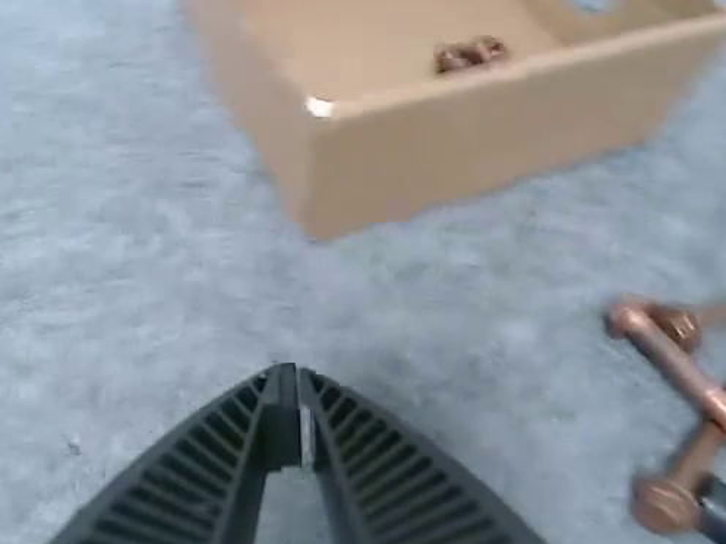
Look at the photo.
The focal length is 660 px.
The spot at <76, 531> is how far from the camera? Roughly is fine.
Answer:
It's 8 centimetres away.
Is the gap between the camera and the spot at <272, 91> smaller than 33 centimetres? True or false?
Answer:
true
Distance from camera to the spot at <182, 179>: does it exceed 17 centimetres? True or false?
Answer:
true
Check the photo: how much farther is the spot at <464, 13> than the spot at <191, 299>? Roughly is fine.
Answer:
by 13 centimetres
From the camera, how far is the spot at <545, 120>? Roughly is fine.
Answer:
27 centimetres.
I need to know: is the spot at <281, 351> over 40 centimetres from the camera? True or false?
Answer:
false
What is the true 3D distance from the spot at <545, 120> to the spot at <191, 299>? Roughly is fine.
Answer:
I get 15 centimetres.
